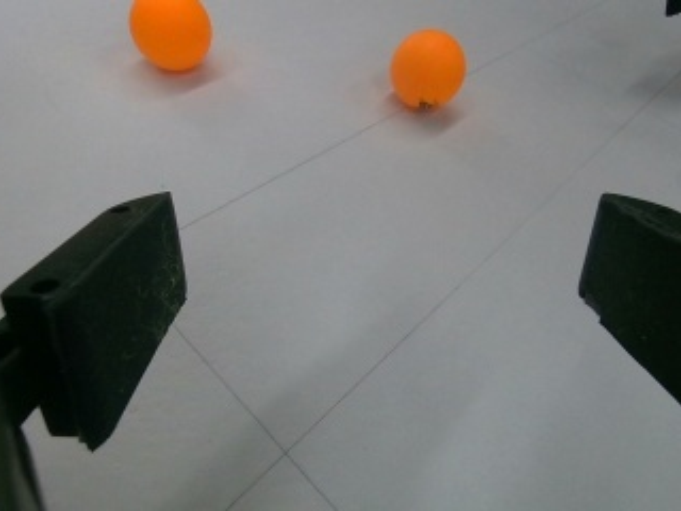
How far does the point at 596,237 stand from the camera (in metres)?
0.090

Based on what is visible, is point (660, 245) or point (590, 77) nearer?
point (660, 245)

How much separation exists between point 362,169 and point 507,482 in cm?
14.3

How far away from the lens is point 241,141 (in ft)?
0.729

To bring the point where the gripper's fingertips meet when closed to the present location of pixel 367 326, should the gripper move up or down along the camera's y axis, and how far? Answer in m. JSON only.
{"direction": "down", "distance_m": 0.030}

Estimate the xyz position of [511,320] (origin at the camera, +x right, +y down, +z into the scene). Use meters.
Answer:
(0.066, 0.025, 0.176)

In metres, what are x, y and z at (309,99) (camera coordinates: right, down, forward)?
(-0.017, -0.085, 0.253)

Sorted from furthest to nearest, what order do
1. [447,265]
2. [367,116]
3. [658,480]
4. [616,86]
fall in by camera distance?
[616,86], [367,116], [447,265], [658,480]

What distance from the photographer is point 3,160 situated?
196mm

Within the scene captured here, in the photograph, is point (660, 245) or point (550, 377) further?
point (550, 377)

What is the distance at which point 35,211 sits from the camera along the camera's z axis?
181 millimetres

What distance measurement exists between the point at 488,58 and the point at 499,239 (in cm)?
16.9

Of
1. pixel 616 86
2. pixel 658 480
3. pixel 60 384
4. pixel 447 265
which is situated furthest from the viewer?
pixel 616 86

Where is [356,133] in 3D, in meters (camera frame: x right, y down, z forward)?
(0.008, -0.063, 0.238)

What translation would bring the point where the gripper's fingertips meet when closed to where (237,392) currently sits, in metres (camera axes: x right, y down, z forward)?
(-0.040, 0.048, 0.038)

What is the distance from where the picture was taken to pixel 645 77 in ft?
1.067

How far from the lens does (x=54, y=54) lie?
0.814ft

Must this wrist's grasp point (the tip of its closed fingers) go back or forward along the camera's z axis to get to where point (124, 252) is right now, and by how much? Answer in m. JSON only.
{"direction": "back", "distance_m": 0.031}

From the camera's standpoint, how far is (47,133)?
210 mm

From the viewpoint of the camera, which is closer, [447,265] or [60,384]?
[60,384]

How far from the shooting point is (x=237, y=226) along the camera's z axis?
0.189m

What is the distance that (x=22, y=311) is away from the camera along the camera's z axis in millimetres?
62

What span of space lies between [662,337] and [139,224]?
3.58 inches

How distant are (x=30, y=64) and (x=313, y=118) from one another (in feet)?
0.485

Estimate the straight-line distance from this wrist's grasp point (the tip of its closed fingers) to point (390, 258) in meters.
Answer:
0.082

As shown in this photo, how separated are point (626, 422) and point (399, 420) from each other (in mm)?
80

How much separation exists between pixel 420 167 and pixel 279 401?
5.28 inches
